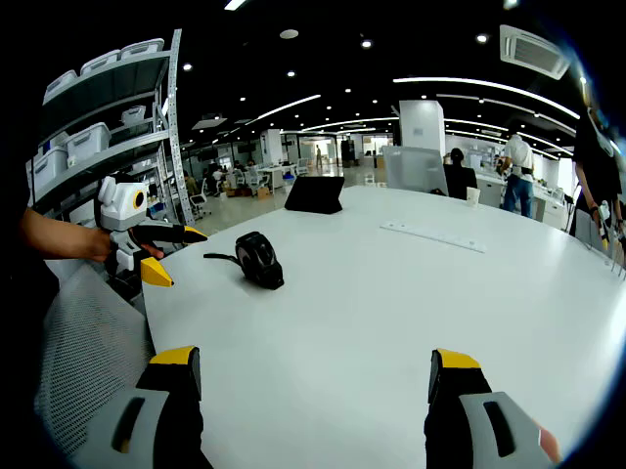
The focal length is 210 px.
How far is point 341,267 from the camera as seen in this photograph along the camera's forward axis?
0.388 meters

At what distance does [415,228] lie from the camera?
0.532 meters

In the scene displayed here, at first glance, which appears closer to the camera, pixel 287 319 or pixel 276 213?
pixel 287 319

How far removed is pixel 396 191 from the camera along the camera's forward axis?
101.5cm

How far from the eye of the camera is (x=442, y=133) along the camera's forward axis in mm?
3264

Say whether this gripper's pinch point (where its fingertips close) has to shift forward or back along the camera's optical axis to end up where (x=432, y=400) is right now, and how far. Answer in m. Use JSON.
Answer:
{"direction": "back", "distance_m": 0.063}

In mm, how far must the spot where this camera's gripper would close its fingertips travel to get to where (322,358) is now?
105

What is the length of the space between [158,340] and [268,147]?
6089 mm

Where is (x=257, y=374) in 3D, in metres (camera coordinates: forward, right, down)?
(0.192, -0.065, 0.139)

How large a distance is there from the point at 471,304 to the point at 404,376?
0.167 m

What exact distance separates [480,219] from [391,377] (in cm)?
67.1

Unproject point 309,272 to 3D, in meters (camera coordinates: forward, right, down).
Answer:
(0.390, -0.013, 0.043)

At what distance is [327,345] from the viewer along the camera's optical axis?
22.7 centimetres

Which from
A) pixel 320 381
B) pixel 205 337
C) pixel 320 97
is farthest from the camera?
pixel 320 97

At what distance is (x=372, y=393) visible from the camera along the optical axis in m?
0.163

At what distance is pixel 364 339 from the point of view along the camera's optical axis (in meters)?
0.229

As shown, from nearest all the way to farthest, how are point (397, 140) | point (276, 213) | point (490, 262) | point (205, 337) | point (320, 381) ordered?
1. point (320, 381)
2. point (205, 337)
3. point (490, 262)
4. point (276, 213)
5. point (397, 140)

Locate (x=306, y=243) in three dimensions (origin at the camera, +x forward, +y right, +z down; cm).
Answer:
(51.3, -2.5, -1.4)

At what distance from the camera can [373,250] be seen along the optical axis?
435mm

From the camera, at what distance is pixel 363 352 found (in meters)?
0.212

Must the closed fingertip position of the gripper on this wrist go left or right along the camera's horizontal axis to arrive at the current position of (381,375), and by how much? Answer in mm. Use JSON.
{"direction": "right", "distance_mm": 64}

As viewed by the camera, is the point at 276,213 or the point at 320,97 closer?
the point at 276,213

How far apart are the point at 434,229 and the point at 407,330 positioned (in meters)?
0.393

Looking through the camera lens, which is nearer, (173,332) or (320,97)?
(173,332)

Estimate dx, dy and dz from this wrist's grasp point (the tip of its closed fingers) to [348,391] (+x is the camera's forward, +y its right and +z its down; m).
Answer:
(0.044, 0.028, 0.080)

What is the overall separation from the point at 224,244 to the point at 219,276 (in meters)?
0.196

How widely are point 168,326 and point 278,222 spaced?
51.4 centimetres
